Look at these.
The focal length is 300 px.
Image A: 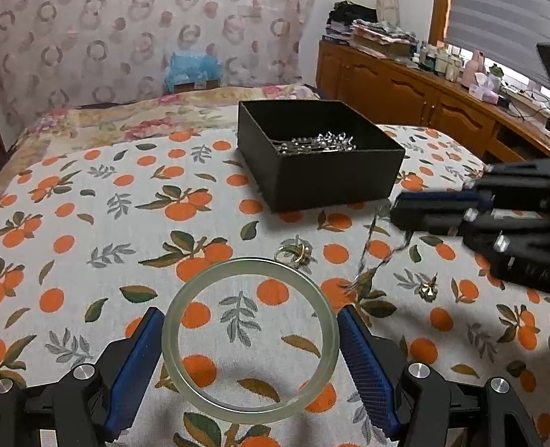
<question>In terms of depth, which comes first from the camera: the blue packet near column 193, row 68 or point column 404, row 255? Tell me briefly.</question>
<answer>Point column 404, row 255 is nearer.</answer>
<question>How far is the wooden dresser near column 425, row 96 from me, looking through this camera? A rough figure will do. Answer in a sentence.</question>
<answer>The wooden dresser near column 425, row 96 sits about 138 cm away.</answer>
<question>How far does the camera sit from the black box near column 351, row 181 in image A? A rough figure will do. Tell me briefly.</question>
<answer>26 cm.</answer>
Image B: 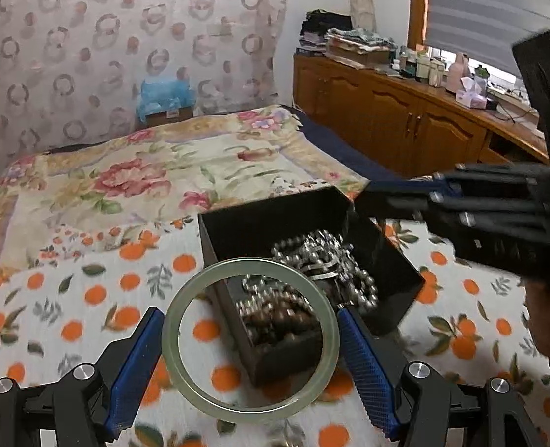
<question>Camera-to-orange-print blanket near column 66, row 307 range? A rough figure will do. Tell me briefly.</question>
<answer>It's 21 cm away.</answer>
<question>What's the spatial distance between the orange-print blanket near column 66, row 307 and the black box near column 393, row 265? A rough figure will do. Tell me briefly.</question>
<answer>Best guess: 28 cm.</answer>
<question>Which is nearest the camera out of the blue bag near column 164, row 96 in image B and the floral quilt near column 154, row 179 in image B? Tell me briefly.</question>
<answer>Should be the floral quilt.</answer>
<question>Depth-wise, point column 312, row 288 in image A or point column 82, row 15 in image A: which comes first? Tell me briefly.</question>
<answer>It's point column 312, row 288 in image A.</answer>
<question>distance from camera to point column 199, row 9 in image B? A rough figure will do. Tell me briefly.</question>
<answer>Its depth is about 155 cm.</answer>
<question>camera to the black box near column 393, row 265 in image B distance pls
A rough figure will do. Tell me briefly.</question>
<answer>Close to 22 cm.</answer>
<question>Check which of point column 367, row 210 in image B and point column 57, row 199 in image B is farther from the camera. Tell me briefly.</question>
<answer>Point column 57, row 199 in image B is farther.</answer>
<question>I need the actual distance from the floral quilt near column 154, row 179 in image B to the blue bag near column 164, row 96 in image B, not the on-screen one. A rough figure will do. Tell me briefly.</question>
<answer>It's about 110 cm.</answer>
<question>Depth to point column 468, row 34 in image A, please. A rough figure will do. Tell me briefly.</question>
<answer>Depth: 135 cm.</answer>
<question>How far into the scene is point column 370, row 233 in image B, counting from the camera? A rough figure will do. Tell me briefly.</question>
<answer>I'd say 24 cm.</answer>
